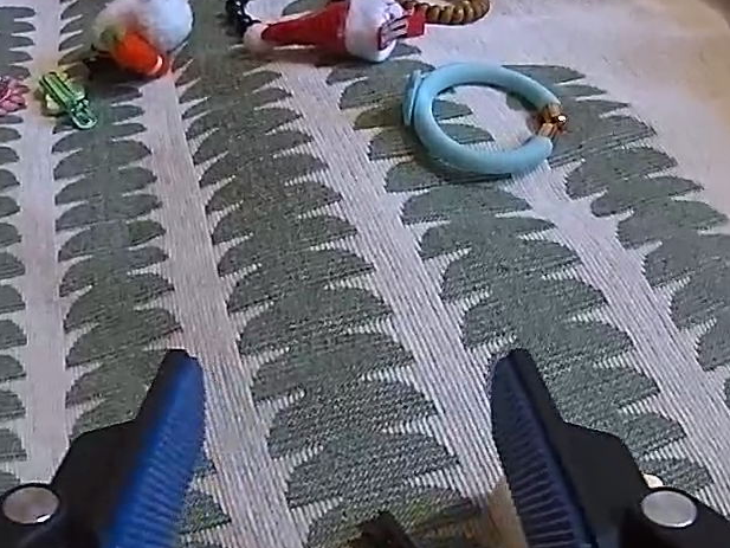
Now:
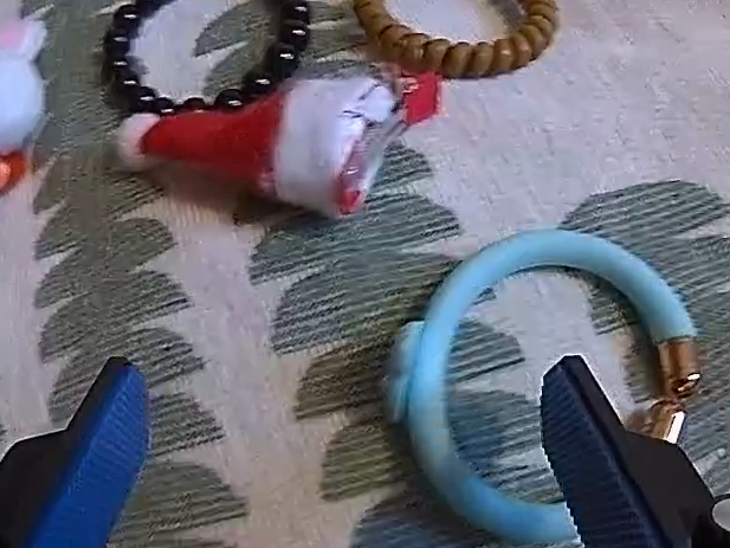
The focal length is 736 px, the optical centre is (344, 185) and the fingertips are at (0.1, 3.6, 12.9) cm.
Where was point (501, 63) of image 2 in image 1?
[457, 16]
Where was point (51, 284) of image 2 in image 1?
[194, 109]
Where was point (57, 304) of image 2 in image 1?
[198, 115]
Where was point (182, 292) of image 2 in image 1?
[286, 91]
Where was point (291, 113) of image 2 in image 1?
[353, 6]
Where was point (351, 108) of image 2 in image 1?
[385, 5]
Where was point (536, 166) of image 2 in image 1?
[476, 53]
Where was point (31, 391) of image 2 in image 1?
[181, 154]
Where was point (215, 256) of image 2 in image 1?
[306, 77]
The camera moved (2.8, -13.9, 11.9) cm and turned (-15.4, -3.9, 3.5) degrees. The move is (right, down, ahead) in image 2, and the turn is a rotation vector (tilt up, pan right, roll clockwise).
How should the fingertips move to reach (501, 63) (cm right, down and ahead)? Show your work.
In image 1: (457, 16)
Lens distortion: small
Without the rotation = (457, 16) rotated by (15.4, 3.9, -3.5) degrees = (506, -225)
Disparity in y = -225 - 63 = -288 px
Pixels from centre = -225 - 185 = -410 px
Depth = (focal length * move down - pixels from centre * move ahead) / disparity = (736 * (-13.9) - (-410) * 11.9) / (-288) = (-10230.4 - (-4879)) / (-288) = -5351.4 / (-288) = 18.6 cm
Right of the camera = (x - centre x) * depth / focal length = (501 - 344) * 18.6 / 736 = 4.0 cm
Down from the camera = (y - centre y) * depth / focal length = (63 - 185) * 18.6 / 736 = -3.1 cm
From the fingertips = (right, down, depth) - fingertips = (4.0, -3.1, 18.6) - (0.1, 3.6, 12.9) = (3.9, -6.7, 5.7) cm
If I closed now, would that point be between the fingertips? no
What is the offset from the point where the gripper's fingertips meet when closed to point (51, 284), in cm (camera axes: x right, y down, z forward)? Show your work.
In image 1: (194, 109)
Lens distortion: noticeable, but triangulation still works here
Without the rotation = (194, 109) rotated by (15.4, 3.9, -3.5) degrees = (227, -91)
Disparity in y = -91 - 284 = -375 px
Pixels from centre = -91 - 185 = -276 px
Depth = (focal length * move down - pixels from centre * move ahead) / disparity = (736 * (-13.9) - (-276) * 11.9) / (-375) = (-10230.4 - (-3284.4)) / (-375) = -6946 / (-375) = 18.5 cm
Right of the camera ~ -7.8 cm
Down from the camera ~ 2.7 cm
From the fingertips = (right, down, depth) - fingertips = (-7.8, 2.7, 18.5) - (0.1, 3.6, 12.9) = (-7.9, -0.9, 5.6) cm
If I closed now, would that point be between the fingertips? no
